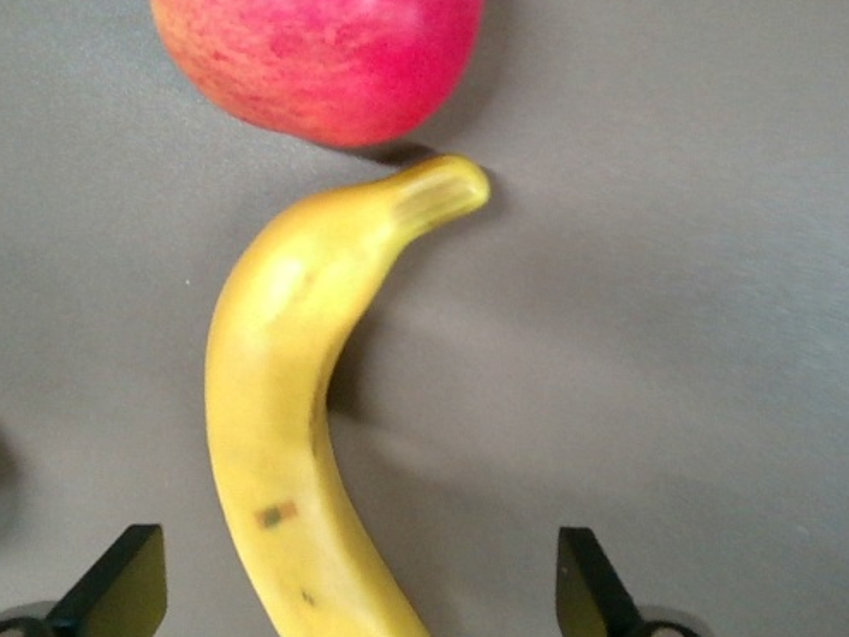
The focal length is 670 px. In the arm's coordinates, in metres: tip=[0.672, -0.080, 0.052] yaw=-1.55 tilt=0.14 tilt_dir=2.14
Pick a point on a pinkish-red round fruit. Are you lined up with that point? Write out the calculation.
Pinkish-red round fruit: at (311, 4)
Where the gripper would land: (392, 468)
Offset right in the image ≈ -0.003 m
Offset up in the image ≈ 0.126 m
Image right, in the arm's axes = (cos(yaw), sin(yaw)) = (cos(-1.55), sin(-1.55)) = (0.021, -1.000)
Image up, in the arm's axes = (-sin(yaw), cos(yaw)) = (1.000, 0.021)
Move = offset right × image right + offset up × image up = -0.003 × (0.021, -1.000) + 0.126 × (1.000, 0.021) = (0.126, 0.006) m
Target = tip + move = (0.672, -0.080) + (0.126, 0.006) = (0.798, -0.074) m
Distance to move = √(0.126² + 0.006²) = 0.126 m
Lined up (within 0.02 m)? 0.126 ≥ 0.02, so no
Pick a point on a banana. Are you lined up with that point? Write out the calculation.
Banana: at (298, 424)
Where the gripper would land: (392, 468)
Offset right in the image ≈ -0.021 m
Offset up in the image ≈ 0.026 m
Image right, in the arm's axes = (cos(yaw), sin(yaw)) = (cos(-1.55), sin(-1.55)) = (0.021, -1.000)
Image up, in the arm's axes = (-sin(yaw), cos(yaw)) = (1.000, 0.021)
Move = offset right × image right + offset up × image up = -0.021 × (0.021, -1.000) + 0.026 × (1.000, 0.021) = (0.026, 0.022) m
Target = tip + move = (0.672, -0.080) + (0.026, 0.022) = (0.698, -0.058) m
Distance to move = √(0.026² + 0.022²) = 0.034 m
Lined up (within 0.02 m)? 0.034 ≥ 0.02, so no
